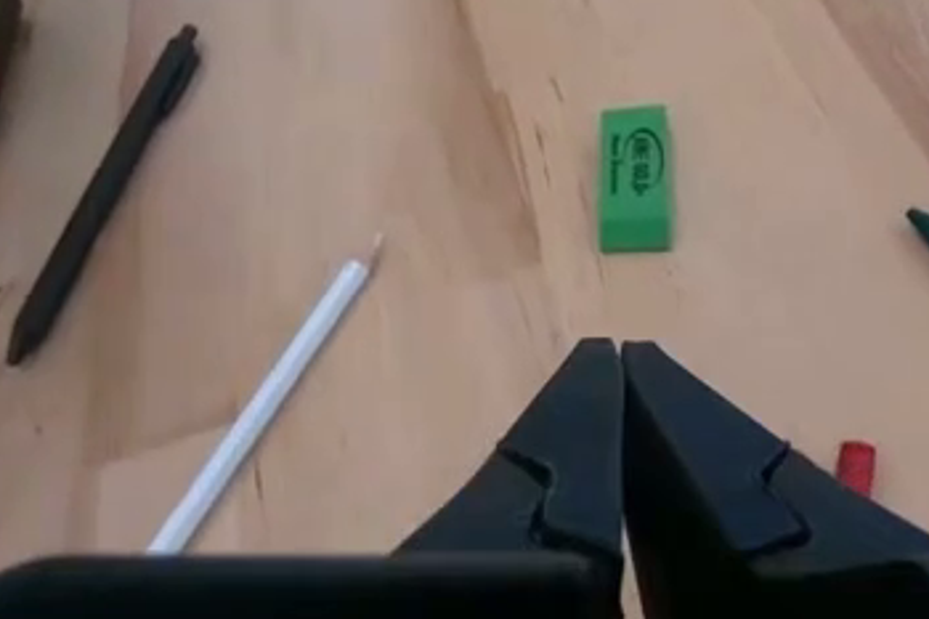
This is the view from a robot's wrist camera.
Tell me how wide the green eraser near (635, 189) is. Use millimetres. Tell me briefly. The green eraser near (635, 189) measures 21 millimetres across.
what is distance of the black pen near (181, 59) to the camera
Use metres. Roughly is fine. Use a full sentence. From the viewpoint of this photo, the black pen near (181, 59) is 0.33 metres away.
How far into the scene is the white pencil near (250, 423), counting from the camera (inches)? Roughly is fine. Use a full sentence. The white pencil near (250, 423) lies at roughly 9 inches from the camera.
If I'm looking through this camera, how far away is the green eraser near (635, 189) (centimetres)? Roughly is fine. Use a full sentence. Relative to the camera, the green eraser near (635, 189) sits at a depth of 25 centimetres.
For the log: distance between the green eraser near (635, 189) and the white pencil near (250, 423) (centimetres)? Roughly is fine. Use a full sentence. Measured point to point, the green eraser near (635, 189) and the white pencil near (250, 423) are 12 centimetres apart.
